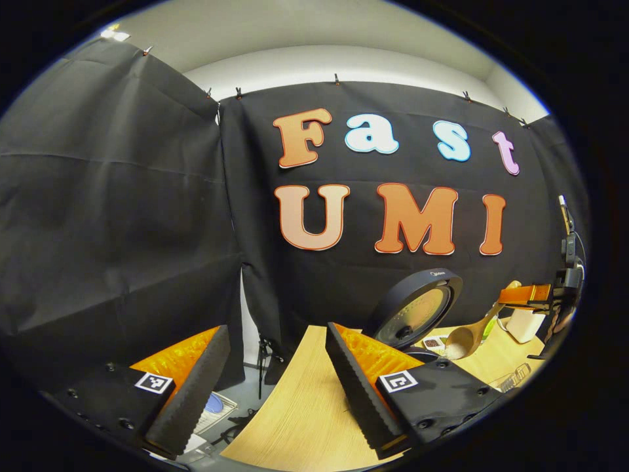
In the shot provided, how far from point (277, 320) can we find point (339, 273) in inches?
20.34

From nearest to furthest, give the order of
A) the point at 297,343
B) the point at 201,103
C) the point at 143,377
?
the point at 143,377
the point at 201,103
the point at 297,343

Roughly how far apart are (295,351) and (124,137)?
4.779 feet

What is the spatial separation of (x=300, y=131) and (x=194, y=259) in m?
0.79

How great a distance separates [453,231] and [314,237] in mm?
644

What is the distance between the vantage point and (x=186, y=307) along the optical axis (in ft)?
1.91

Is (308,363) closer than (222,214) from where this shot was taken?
Yes

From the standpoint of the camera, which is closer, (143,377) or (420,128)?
(143,377)

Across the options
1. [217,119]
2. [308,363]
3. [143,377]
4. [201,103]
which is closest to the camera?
[143,377]

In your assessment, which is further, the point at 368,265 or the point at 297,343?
the point at 297,343

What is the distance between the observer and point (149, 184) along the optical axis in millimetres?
473

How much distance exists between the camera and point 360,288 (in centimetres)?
89.7

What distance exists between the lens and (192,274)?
2.091 ft

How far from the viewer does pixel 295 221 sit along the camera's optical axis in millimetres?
937

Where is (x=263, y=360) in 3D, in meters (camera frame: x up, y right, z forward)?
(-0.960, -0.302, 1.148)

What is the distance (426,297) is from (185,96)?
1.19m

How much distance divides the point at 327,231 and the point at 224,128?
82.2 centimetres

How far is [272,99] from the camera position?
0.88 metres

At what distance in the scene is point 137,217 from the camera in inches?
16.90

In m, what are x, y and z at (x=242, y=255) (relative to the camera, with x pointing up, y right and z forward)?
(-0.110, -0.358, 0.990)

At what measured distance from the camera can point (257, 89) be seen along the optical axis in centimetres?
88.2

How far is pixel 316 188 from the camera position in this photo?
0.89m

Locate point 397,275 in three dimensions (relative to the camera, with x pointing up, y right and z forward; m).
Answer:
(-0.187, 0.366, 0.849)
